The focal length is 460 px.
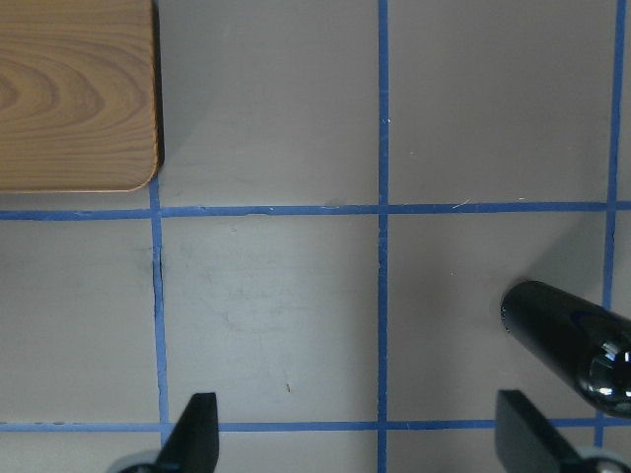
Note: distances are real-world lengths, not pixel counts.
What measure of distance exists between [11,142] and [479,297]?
1.706 feet

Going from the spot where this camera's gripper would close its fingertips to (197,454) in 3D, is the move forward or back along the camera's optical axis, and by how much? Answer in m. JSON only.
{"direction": "back", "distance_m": 0.037}

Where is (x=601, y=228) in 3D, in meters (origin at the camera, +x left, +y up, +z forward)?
(-0.299, 0.008, 0.483)

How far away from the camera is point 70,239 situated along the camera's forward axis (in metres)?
0.486

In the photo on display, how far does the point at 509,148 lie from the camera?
47.6cm

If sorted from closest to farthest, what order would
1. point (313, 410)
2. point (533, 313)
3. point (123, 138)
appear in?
point (533, 313)
point (123, 138)
point (313, 410)

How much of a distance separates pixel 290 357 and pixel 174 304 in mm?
138

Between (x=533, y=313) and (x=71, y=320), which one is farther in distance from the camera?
(x=71, y=320)

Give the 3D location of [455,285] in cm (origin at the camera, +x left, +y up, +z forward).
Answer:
(-14.5, -5.3, 48.9)

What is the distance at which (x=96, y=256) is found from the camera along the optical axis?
487 millimetres

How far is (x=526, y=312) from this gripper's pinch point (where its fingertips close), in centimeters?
32.8

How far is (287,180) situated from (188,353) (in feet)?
0.709

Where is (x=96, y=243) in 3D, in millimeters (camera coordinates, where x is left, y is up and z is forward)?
(239, -9, 486)

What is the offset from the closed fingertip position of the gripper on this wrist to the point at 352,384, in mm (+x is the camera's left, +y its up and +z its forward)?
(-24, -105, 339)

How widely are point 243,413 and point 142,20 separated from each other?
0.427 metres

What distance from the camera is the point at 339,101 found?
1.548ft

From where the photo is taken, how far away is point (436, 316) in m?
0.492

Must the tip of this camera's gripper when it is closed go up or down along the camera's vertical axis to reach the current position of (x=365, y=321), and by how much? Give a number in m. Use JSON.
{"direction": "down", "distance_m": 0.035}

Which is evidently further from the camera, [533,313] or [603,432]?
[603,432]

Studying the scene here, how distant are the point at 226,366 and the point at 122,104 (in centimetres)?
29.6

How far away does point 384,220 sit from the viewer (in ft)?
1.584

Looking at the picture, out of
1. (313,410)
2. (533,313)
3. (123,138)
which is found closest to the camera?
(533,313)

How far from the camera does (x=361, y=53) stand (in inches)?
18.40

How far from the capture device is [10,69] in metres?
0.467

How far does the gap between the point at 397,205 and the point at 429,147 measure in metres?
0.068

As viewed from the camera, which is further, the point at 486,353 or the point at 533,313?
the point at 486,353

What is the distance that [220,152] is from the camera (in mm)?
477
